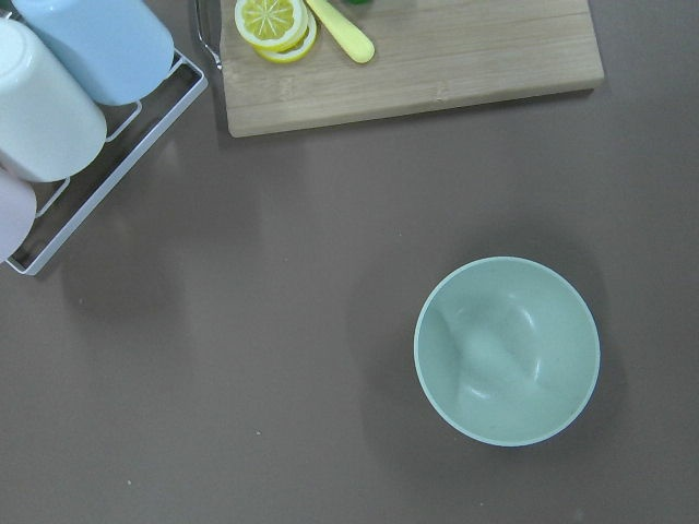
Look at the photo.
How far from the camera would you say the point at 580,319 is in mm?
380
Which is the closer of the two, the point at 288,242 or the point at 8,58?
point at 8,58
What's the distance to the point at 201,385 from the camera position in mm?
418
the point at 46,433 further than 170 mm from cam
Yes
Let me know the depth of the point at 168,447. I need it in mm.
411
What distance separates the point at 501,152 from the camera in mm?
444
